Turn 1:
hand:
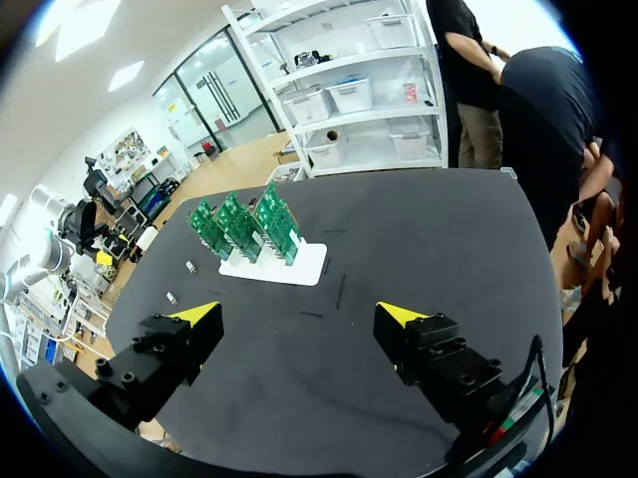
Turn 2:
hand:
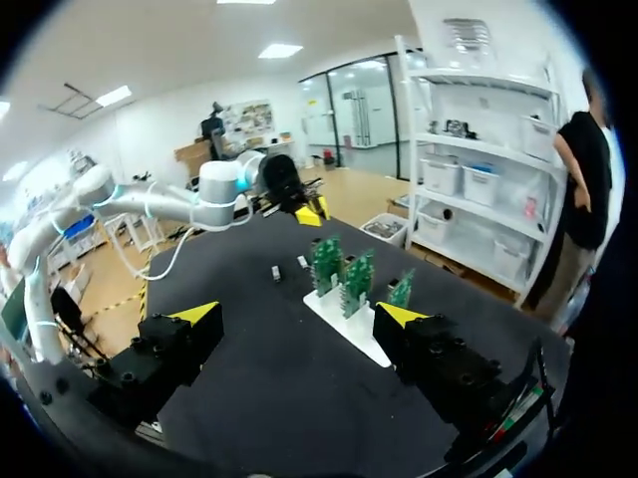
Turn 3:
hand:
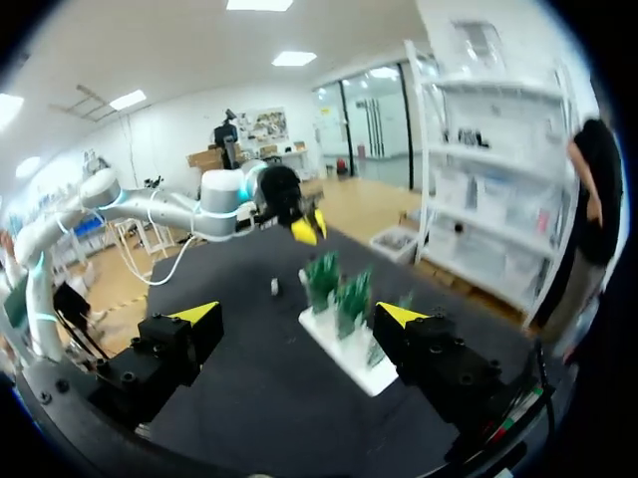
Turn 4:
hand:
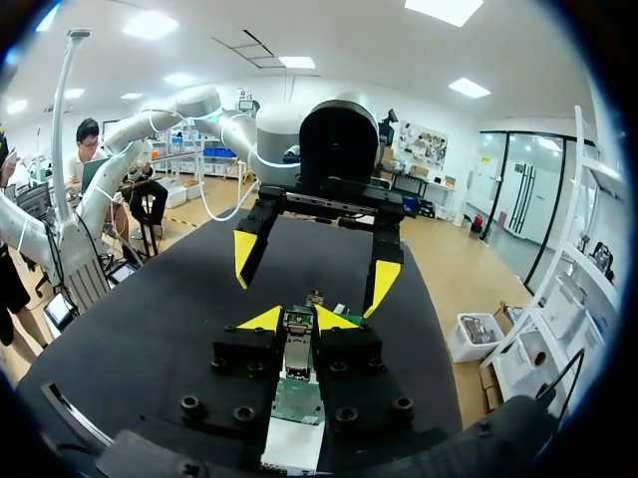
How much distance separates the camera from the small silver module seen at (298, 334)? 9.7 cm
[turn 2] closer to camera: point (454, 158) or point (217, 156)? Point (454, 158)
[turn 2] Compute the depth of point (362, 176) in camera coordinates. 357.9 cm
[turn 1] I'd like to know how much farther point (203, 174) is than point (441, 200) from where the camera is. 304.4 cm
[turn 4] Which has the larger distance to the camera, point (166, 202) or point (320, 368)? Point (166, 202)
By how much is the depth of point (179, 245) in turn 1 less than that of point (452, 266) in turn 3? 65.0 cm
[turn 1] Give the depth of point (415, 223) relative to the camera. 32.4 cm
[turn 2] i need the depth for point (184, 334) 6.6 cm
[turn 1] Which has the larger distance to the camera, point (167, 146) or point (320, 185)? Point (167, 146)
